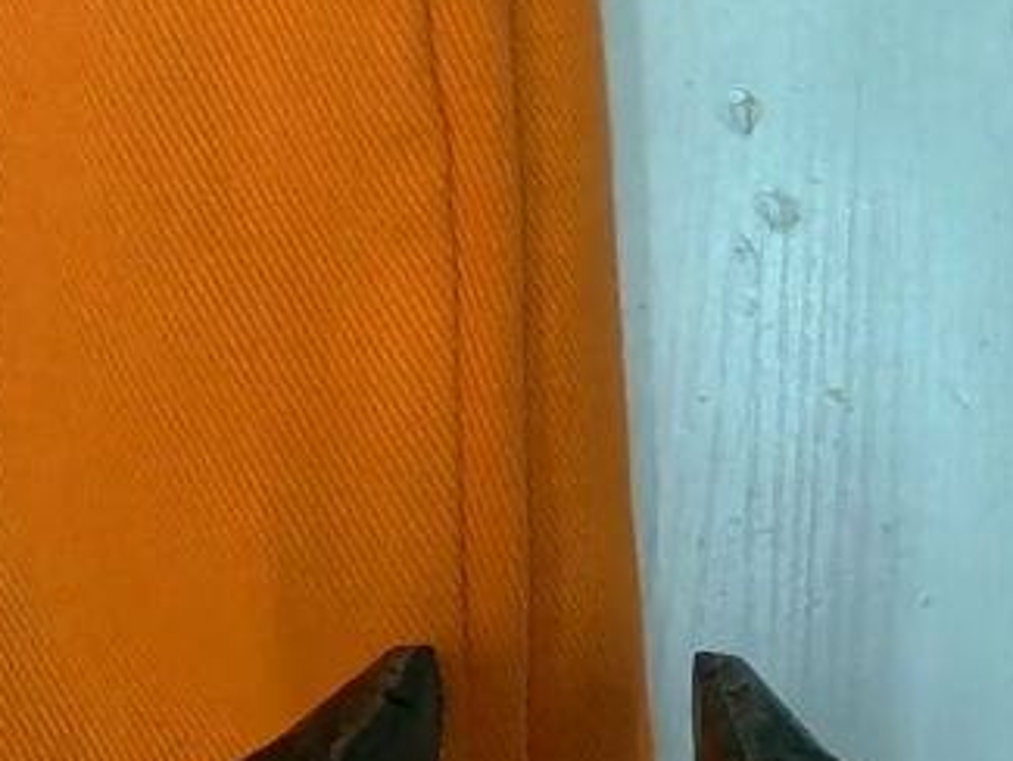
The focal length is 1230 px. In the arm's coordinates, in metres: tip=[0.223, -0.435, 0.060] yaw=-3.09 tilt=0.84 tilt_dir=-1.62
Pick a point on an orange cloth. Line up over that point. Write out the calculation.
Orange cloth: pixel (126, 307)
Where the gripper would land: (552, 661)
Error right in the picture: about -0.056 m
Error up in the picture: about 0.047 m
Picture right, in the arm's axes = (cos(yaw), sin(yaw)) = (cos(-3.09), sin(-3.09)) = (-0.999, -0.052)
Picture up, in the arm's axes = (-sin(yaw), cos(yaw)) = (0.052, -0.999)
Move = error right * picture right + error up * picture up = -0.056 * (-0.999, -0.052) + 0.047 * (0.052, -0.999) = (0.058, -0.044) m
Goal = tip + move = (0.223, -0.435) + (0.058, -0.044) = (0.281, -0.479) m
Distance to move = sqrt(0.058^2 + (-0.044)^2) = 0.073 m
Lined up to begin with (within 0.02 m)? 0.073 >= 0.02, so no
